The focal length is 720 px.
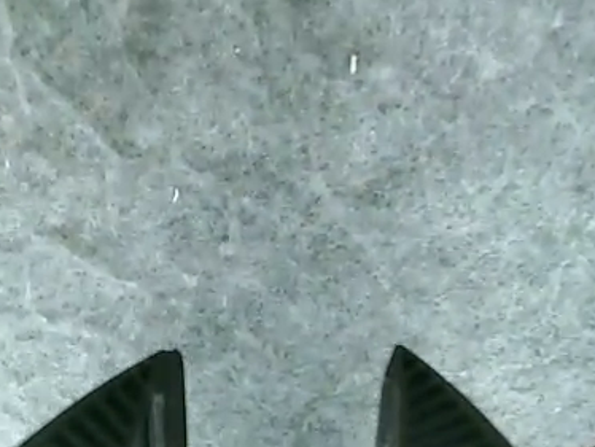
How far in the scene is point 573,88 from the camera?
6.38 inches

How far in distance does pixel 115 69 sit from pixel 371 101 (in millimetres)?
54

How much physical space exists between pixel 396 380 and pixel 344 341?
7.3 centimetres

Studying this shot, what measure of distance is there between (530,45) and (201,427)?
13.2 centimetres

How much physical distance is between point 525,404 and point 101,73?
6.21 inches

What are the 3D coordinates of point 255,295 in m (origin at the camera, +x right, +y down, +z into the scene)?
(-0.011, 0.018, 0.181)

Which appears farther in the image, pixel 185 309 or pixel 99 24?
pixel 185 309

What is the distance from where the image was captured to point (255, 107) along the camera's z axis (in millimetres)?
152

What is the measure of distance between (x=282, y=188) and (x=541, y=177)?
0.061m

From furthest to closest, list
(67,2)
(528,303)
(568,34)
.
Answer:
(528,303), (568,34), (67,2)

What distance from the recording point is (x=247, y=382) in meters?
0.199

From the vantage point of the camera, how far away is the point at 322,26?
145 mm

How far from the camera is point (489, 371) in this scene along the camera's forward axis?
210 mm

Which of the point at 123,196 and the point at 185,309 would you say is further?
the point at 185,309

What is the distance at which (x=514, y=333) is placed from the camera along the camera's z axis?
0.665 feet

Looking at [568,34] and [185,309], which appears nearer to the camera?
[568,34]

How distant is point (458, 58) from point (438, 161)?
0.024m

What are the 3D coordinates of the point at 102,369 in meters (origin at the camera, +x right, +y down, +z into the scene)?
(-0.052, 0.039, 0.188)

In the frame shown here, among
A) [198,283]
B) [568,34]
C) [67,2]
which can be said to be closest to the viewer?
[67,2]

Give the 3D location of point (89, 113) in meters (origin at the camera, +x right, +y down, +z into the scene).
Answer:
(-0.043, -0.023, 0.147)

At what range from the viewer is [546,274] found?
7.56 inches

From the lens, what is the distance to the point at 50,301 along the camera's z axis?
0.172 metres

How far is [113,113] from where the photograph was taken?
0.148 m
